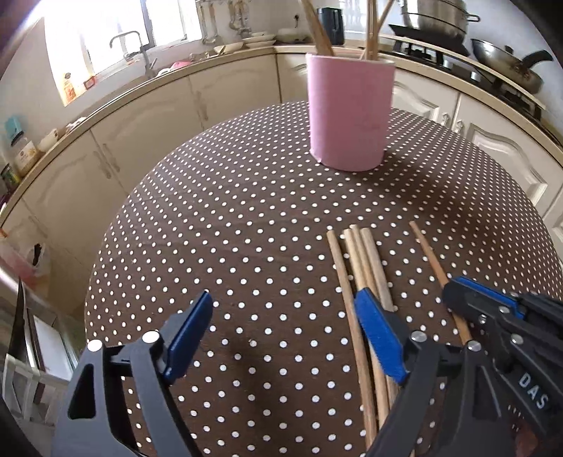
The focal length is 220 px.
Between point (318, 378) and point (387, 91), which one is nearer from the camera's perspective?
point (318, 378)

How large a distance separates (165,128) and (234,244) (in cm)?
82.8

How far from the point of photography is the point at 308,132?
26.1 cm

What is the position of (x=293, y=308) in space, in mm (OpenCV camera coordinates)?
(6, 45, 126)

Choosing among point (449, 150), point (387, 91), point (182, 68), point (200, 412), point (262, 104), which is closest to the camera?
point (200, 412)

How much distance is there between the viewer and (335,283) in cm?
13.4

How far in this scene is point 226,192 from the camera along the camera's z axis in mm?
199

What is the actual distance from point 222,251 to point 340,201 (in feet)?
0.34

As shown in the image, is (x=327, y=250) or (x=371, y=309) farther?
(x=327, y=250)

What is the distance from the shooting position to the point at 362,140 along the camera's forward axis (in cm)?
17.5

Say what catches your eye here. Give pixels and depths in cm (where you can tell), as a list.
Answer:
- curved counter (210, 70): 66.3 cm
- single chopstick (427, 253): 13.7 cm
- pink holder (347, 116): 15.9 cm
- stove (438, 57)
- brown white-dotted cloth (246, 210): 18.0 cm

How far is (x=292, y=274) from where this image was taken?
5.54 inches

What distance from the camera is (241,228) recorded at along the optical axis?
16.9cm

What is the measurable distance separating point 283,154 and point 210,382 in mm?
222

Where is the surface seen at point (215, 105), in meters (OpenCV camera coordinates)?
(-0.293, -0.561, 0.789)

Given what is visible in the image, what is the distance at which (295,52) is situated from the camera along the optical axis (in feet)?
2.26

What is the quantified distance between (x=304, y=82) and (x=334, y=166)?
2.781 ft

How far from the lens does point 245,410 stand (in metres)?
0.09
